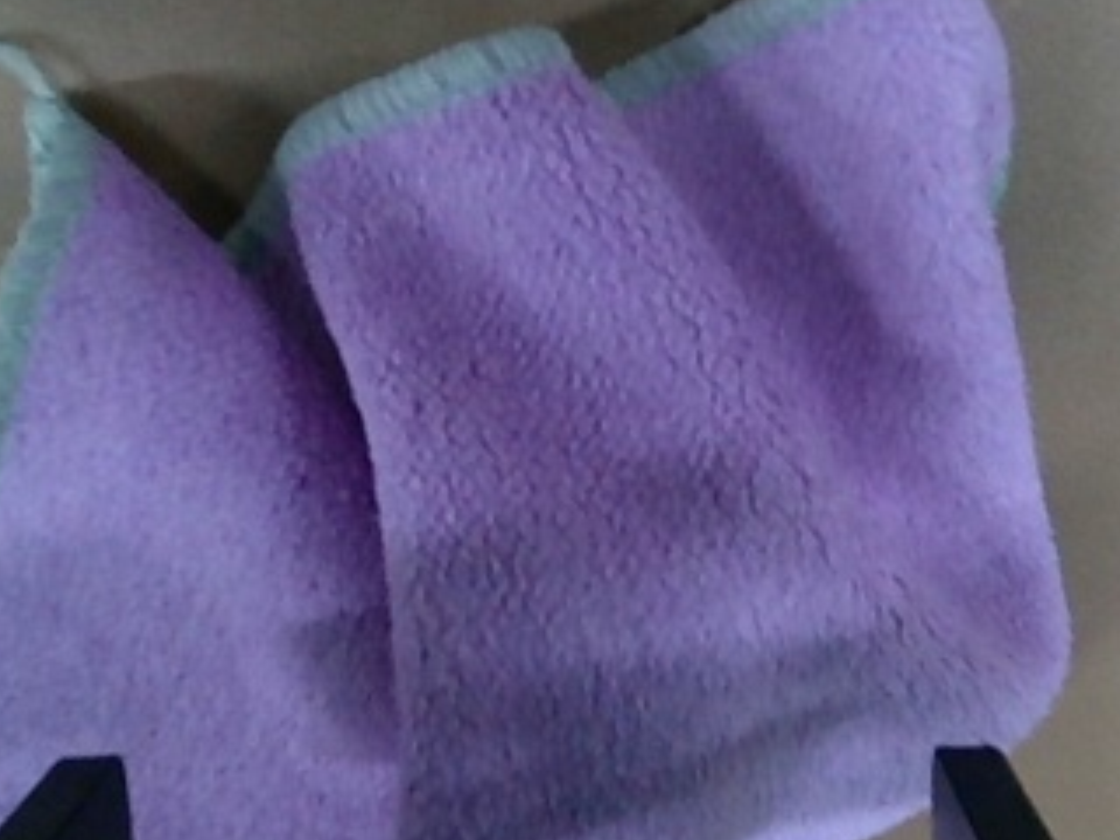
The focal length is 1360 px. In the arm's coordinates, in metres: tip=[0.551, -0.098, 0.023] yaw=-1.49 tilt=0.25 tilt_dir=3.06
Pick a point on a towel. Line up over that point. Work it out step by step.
Towel: pixel (526, 537)
Where the gripper would land: (535, 764)
Error right in the image: about -0.001 m
Error up in the image: about 0.029 m
Image right, in the arm's axes = (cos(yaw), sin(yaw)) = (cos(-1.49), sin(-1.49)) = (0.081, -0.997)
Image up, in the arm's axes = (-sin(yaw), cos(yaw)) = (0.997, 0.081)
Move = error right * image right + error up * image up = -0.001 * (0.081, -0.997) + 0.029 * (0.997, 0.081) = (0.029, 0.003) m
Target = tip + move = (0.551, -0.098) + (0.029, 0.003) = (0.580, -0.095) m
Distance to move = sqrt(0.029^2 + 0.003^2) = 0.029 m
Lined up before the move (within 0.02 m)? 0.029 >= 0.02, so no
